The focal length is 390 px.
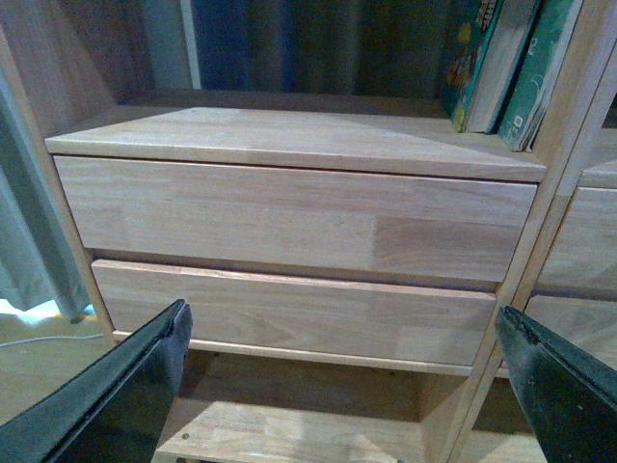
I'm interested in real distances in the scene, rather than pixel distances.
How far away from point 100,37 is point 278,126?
0.282m

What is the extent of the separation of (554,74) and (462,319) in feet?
0.993

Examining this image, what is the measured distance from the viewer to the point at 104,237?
19.80 inches

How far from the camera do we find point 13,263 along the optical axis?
114.9cm

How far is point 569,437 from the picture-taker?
0.077 meters

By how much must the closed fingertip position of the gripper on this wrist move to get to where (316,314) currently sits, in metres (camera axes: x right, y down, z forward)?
(0.003, 0.088, 0.429)

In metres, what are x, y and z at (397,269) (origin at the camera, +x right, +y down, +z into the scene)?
(0.111, 0.042, 0.475)

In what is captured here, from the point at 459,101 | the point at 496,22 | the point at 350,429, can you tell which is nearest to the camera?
the point at 496,22

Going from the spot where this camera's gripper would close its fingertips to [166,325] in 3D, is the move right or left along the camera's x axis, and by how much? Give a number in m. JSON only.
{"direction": "left", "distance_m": 0.041}

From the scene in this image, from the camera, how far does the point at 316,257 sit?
478mm

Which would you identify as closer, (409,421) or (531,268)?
(531,268)

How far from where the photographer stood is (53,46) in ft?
1.450

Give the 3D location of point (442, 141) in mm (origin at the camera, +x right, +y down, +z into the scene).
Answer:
(160, -112, 456)

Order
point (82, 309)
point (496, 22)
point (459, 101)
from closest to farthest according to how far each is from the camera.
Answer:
point (496, 22) → point (459, 101) → point (82, 309)

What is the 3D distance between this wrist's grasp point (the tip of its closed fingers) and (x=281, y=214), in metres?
0.354

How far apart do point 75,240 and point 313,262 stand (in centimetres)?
32.2

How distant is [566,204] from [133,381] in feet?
1.503

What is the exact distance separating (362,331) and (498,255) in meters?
0.204

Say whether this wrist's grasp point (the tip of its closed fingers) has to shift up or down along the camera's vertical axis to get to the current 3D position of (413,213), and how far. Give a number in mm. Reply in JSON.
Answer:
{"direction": "up", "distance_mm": 46}

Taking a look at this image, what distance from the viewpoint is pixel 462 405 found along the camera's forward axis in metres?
0.613

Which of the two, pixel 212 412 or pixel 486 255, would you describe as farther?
pixel 212 412

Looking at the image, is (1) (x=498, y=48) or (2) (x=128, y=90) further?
(2) (x=128, y=90)

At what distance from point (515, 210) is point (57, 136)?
1.745ft

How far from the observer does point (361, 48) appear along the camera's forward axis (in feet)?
2.413

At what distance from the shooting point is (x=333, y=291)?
0.505m

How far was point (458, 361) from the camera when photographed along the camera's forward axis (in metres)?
0.552

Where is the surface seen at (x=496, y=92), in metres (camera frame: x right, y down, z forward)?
(0.225, -0.171, 0.453)
